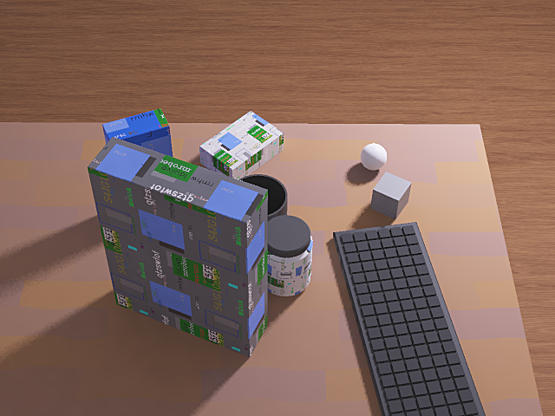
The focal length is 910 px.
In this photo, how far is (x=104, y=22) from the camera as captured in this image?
2.698 meters

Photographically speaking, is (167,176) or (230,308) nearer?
(167,176)

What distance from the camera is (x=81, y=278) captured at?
4.345 ft

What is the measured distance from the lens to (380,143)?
59.66 inches

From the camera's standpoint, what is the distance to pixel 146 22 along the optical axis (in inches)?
106.28

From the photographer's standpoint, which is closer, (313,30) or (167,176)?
(167,176)

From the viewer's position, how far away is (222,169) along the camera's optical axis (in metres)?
1.439

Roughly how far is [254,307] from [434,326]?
0.865 ft

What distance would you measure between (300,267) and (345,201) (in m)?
0.208

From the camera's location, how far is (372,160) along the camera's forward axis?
4.739ft

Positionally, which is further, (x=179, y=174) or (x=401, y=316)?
(x=401, y=316)

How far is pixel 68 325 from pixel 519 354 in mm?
624

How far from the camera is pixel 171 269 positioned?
45.80 inches

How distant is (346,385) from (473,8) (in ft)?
6.022

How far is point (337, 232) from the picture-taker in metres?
1.368

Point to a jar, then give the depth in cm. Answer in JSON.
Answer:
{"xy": [289, 255], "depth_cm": 123.3}

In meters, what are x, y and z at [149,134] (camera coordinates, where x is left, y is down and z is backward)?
(0.180, -0.103, -1.279)

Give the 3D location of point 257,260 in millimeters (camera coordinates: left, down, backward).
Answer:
(24, 65, -1119)
